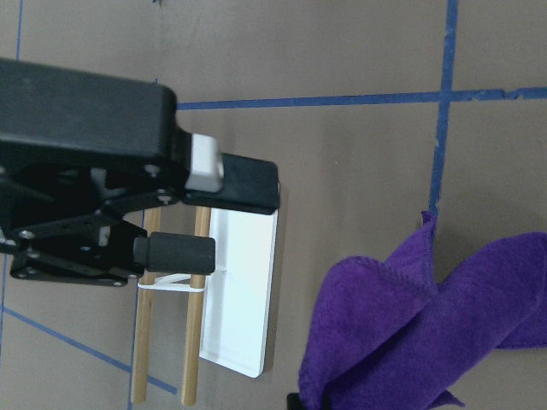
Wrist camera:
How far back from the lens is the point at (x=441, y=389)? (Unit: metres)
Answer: 0.189 metres
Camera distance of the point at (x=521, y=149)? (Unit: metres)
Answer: 0.343 metres
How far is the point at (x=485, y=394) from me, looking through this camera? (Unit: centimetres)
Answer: 35.6 centimetres
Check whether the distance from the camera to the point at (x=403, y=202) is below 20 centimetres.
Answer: No
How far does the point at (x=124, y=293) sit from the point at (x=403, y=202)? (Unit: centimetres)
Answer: 44.6 centimetres
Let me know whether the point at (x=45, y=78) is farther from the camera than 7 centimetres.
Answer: Yes
